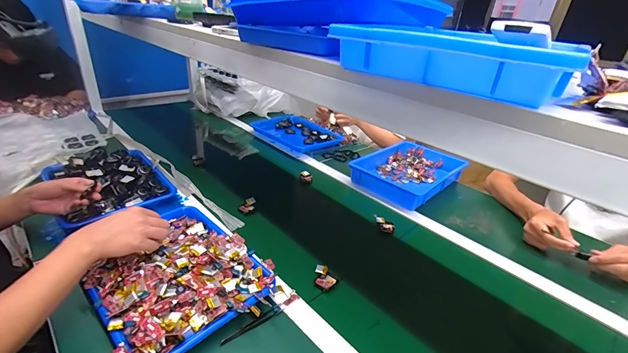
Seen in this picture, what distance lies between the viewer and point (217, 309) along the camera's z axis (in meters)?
0.490

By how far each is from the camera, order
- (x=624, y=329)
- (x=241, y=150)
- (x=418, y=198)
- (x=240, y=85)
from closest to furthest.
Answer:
1. (x=624, y=329)
2. (x=418, y=198)
3. (x=240, y=85)
4. (x=241, y=150)

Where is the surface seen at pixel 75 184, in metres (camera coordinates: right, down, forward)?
(-0.496, 0.016, 0.658)

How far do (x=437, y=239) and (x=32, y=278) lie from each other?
80.6cm

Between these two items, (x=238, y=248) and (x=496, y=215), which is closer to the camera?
(x=238, y=248)

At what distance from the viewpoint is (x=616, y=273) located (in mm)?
637

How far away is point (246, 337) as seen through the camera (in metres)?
0.503

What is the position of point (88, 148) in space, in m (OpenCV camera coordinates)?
(-0.716, -0.090, 1.000)

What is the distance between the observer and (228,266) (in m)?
0.564

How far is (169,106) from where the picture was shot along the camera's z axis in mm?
1464

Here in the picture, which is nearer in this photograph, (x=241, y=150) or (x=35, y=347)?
(x=35, y=347)

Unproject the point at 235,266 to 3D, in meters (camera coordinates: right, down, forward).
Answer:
(-0.142, 0.163, 0.570)

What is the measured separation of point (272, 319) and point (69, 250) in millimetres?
322

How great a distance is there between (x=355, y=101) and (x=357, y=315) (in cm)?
38.4

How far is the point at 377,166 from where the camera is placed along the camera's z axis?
3.426 ft

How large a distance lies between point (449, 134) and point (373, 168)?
0.740m

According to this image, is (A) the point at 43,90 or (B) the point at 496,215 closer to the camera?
(B) the point at 496,215

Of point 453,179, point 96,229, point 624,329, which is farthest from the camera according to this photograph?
point 453,179

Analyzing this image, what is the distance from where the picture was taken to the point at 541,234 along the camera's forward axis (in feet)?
2.318

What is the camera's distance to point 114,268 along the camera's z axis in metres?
0.538

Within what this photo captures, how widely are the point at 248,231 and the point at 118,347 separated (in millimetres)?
355

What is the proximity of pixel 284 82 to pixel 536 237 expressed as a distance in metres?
0.670

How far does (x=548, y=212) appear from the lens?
0.738m
